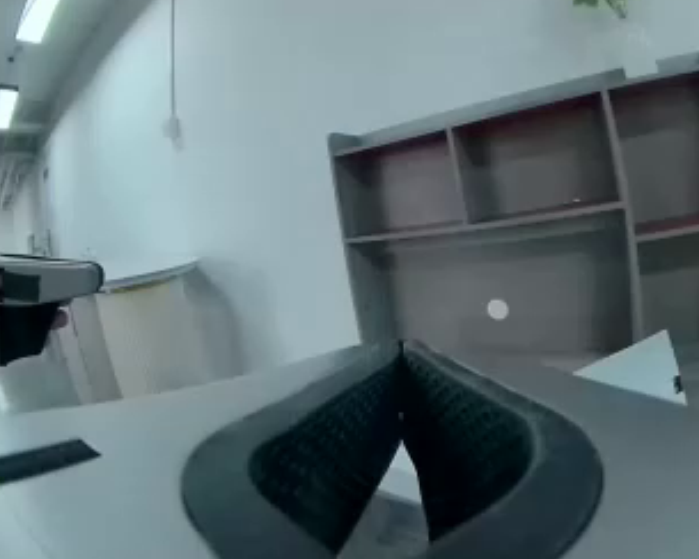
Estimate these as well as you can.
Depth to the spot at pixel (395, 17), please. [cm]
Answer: 73.0 centimetres or so.
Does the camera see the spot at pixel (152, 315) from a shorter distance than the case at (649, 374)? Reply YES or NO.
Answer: NO
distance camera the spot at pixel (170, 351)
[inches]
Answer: 44.1 inches from the camera.
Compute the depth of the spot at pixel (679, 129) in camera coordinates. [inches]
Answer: It's about 17.4 inches away.
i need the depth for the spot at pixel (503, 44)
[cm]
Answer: The depth is 59.9 centimetres.
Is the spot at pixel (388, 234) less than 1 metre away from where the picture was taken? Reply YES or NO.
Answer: YES
